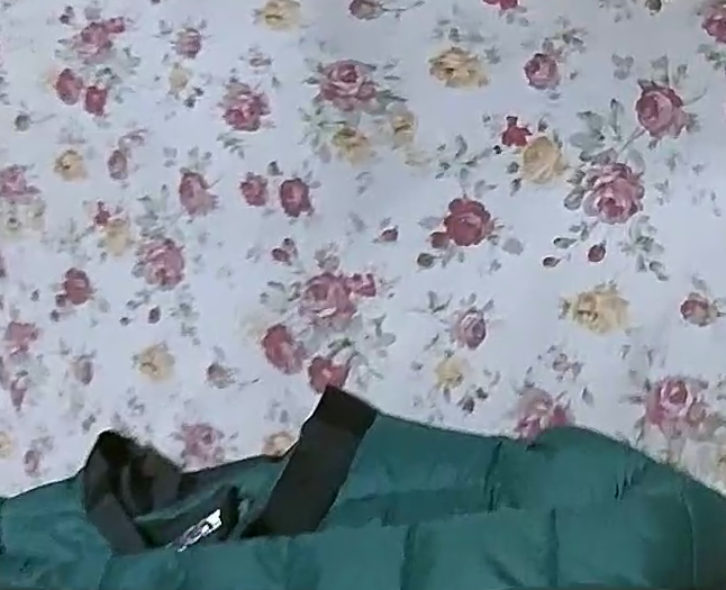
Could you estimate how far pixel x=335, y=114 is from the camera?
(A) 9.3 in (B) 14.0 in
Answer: B
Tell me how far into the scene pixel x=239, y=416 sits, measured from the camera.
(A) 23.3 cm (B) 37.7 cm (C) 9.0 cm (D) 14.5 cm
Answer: B
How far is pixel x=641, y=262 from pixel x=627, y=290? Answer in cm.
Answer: 1.6 cm.
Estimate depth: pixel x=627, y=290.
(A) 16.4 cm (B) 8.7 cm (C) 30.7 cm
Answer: C
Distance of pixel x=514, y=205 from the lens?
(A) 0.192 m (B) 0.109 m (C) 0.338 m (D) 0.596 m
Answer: C
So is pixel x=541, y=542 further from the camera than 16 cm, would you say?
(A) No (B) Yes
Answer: B
